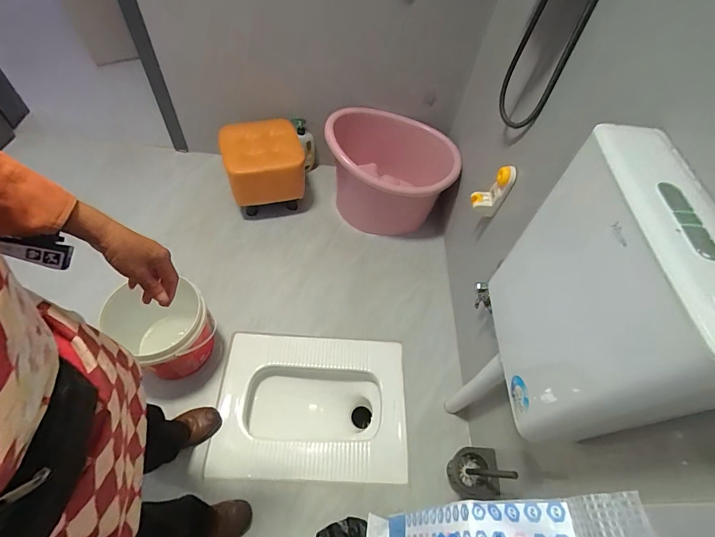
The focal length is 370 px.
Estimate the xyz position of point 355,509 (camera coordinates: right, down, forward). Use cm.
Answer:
(-0.4, 69.0, 106.0)

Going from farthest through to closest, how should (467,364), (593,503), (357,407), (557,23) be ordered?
(357,407) > (467,364) > (557,23) > (593,503)

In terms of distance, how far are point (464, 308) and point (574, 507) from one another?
1.067 metres

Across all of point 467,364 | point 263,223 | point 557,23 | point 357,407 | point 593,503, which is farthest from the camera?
point 263,223

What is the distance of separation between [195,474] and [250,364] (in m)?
0.359

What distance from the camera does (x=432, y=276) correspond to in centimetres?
158.3

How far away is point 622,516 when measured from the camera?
0.273m

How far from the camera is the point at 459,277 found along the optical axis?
1410mm

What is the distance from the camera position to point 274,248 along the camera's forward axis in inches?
63.87

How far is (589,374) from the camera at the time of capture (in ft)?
3.358

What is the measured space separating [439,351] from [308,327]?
0.496 metres

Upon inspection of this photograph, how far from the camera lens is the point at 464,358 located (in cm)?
125.6

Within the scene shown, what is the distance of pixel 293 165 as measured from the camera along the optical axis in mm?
1459

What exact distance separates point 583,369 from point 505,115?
0.748 meters

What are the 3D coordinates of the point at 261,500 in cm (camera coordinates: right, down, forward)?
(-27.7, 66.6, 106.4)

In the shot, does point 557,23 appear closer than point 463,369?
Yes

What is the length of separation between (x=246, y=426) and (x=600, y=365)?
1.067m

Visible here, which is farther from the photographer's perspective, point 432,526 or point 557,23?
point 557,23

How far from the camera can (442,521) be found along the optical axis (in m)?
0.420

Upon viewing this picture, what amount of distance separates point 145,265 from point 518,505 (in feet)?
1.599

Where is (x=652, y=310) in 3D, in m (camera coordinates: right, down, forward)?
(0.686, 0.099, 0.859)

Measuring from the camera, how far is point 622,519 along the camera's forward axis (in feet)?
0.893

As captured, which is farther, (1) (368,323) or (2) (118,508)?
(1) (368,323)
